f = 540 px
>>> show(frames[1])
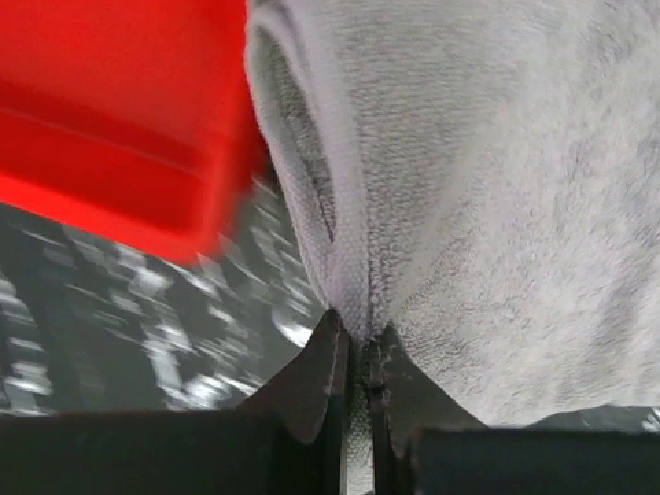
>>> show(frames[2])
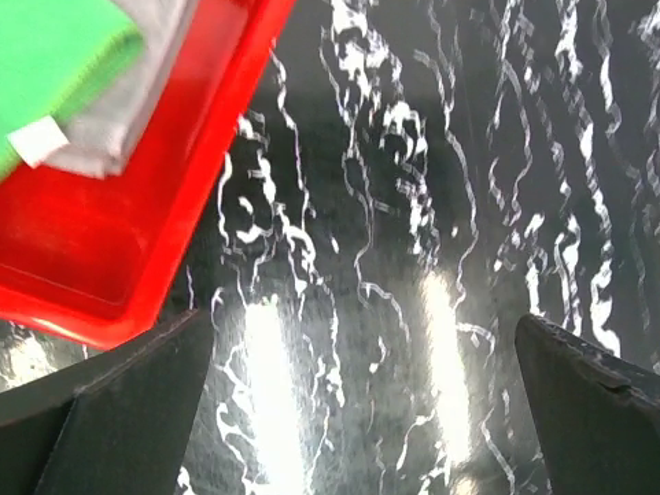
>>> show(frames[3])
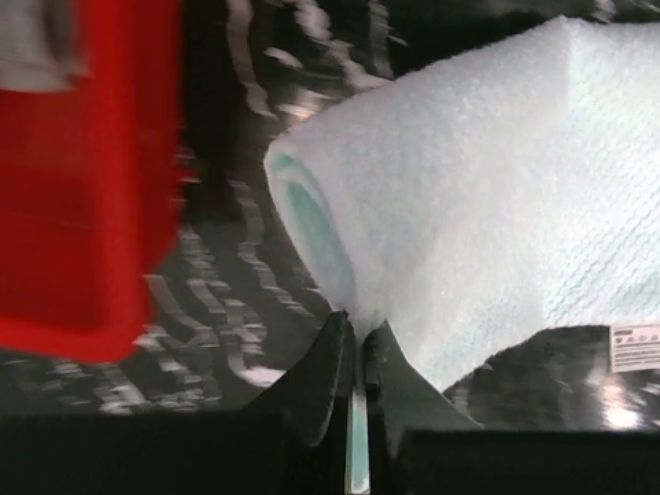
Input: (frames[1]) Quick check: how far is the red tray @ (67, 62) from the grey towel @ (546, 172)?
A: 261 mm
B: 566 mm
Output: A
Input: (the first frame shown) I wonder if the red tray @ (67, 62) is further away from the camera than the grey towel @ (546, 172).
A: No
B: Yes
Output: B
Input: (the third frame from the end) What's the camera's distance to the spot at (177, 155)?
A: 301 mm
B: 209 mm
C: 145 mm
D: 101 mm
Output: A
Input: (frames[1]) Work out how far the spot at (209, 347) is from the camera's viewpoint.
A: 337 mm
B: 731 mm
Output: A
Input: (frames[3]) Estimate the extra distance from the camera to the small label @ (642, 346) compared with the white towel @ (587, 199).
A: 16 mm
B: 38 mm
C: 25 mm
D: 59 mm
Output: D
